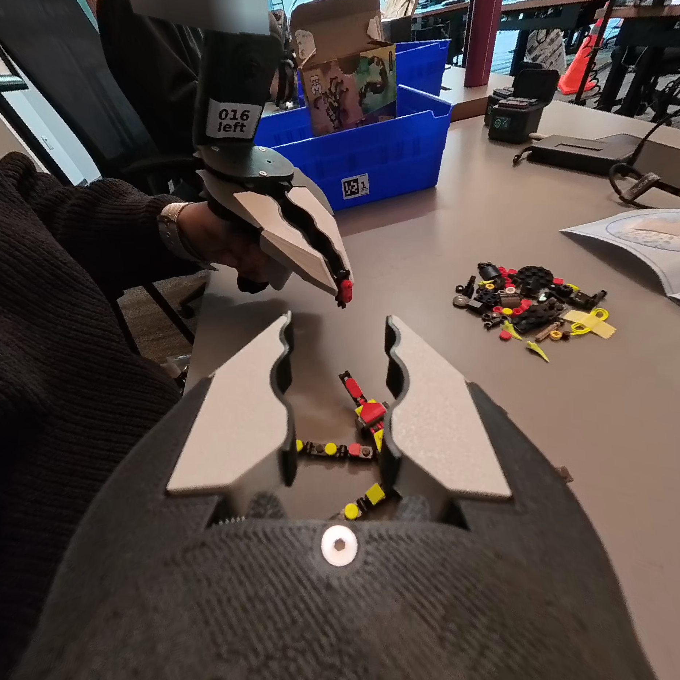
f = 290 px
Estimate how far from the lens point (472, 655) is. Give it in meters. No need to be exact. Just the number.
0.04

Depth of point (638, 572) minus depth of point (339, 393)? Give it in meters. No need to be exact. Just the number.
-0.10

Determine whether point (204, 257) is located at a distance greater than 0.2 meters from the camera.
yep

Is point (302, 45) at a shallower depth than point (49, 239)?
nope

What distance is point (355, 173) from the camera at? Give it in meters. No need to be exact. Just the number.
0.42

